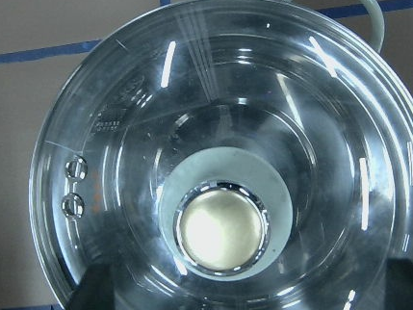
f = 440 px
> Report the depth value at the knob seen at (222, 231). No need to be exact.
20 centimeters
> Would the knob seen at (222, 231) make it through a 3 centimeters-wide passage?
no
